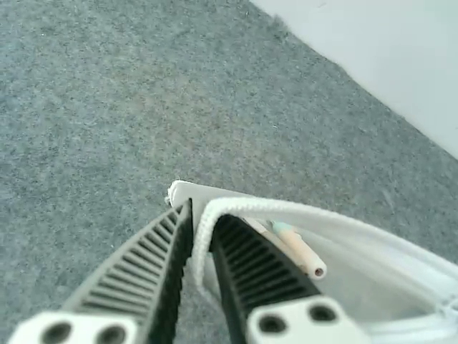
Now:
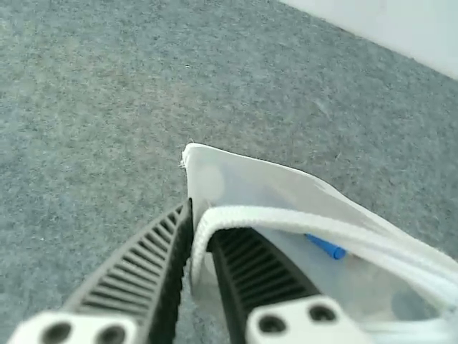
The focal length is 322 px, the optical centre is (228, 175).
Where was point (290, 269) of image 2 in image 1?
on the gripper
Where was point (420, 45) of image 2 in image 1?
out of view
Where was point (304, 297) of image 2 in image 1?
on the gripper
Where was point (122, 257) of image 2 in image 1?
on the gripper
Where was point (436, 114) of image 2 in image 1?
out of view
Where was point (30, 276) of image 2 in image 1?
[85, 270]
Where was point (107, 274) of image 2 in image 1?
on the gripper
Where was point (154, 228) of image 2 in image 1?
on the gripper
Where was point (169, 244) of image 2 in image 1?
on the gripper
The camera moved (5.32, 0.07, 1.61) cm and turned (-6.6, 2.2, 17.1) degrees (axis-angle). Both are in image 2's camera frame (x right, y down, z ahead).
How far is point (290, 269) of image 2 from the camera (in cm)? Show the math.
Match in image 1: it moves with the camera, so can't triangulate
Depth by eye ~ 9.2 cm
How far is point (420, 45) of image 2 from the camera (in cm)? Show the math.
Match in image 1: out of view, so can't triangulate
Depth by eye ~ 44.7 cm
